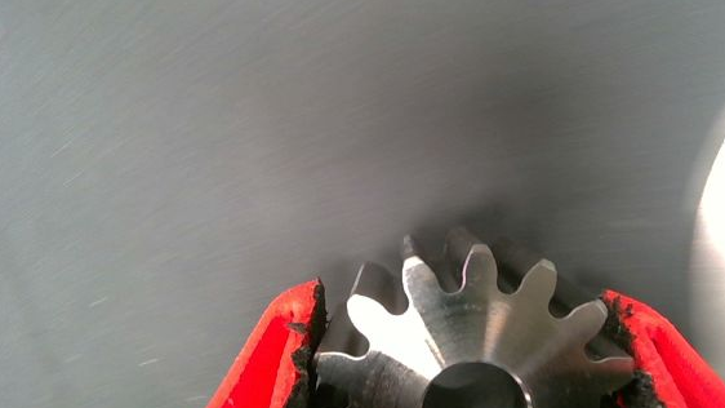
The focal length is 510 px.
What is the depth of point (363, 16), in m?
0.106
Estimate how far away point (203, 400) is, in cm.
12.6
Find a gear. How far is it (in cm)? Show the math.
Location: (505, 400)
Edges: (316, 358), (631, 358)
Apparent span = 631 - 316 = 315 px
Actual span ~ 4.7 cm
Distance = focal length * actual span / apparent span = 510 * 4.7 / 315 = 7.6 cm
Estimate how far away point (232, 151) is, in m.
0.112
